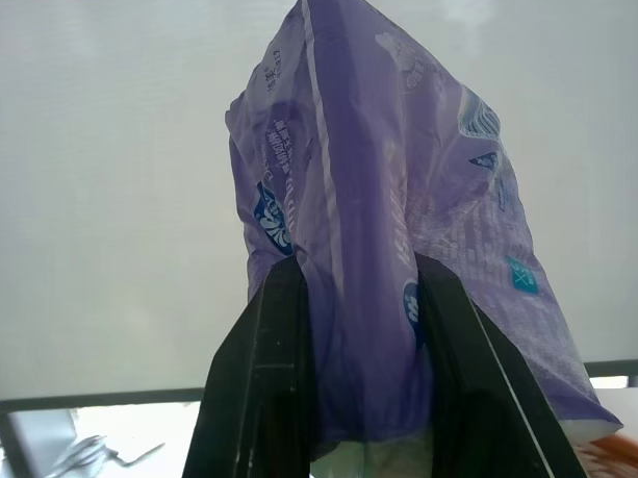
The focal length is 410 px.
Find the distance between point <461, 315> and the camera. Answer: 68 mm
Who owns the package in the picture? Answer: Can't tell from the photo
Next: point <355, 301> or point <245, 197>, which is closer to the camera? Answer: Point <355, 301>
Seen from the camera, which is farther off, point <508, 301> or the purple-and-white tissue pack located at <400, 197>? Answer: Point <508, 301>
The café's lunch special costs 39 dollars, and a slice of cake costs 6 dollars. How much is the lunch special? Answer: 39 dollars
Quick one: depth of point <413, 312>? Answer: 71 mm
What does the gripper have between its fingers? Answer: A purple plastic package
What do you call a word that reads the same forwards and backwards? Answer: A palindrome
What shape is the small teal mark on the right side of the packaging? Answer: Roughly square
